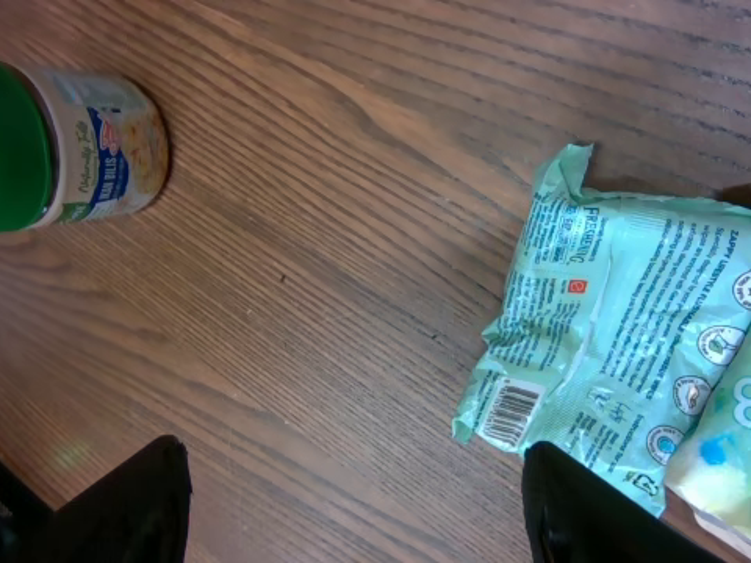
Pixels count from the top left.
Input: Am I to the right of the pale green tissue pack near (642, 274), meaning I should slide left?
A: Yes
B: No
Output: B
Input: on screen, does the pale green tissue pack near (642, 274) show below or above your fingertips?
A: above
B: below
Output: A
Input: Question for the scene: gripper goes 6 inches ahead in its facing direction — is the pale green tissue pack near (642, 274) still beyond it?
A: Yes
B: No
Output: B
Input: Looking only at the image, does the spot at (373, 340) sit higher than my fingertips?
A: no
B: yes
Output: B
